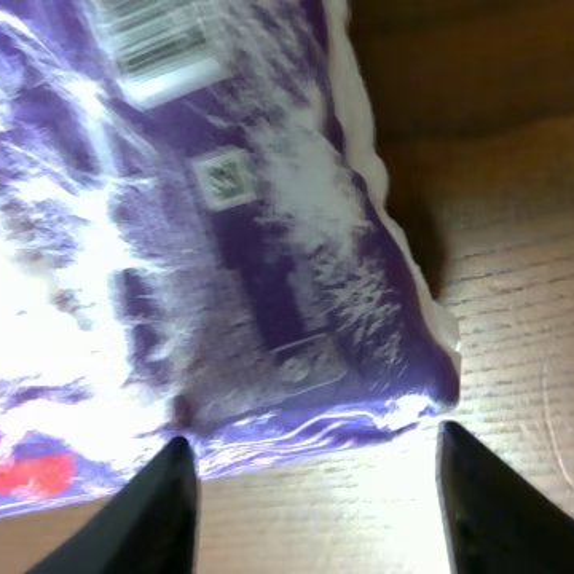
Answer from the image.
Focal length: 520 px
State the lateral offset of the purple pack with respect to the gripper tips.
Left: 3 cm.
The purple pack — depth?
~8 cm.
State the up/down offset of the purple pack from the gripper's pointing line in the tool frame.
Up: 4 cm.
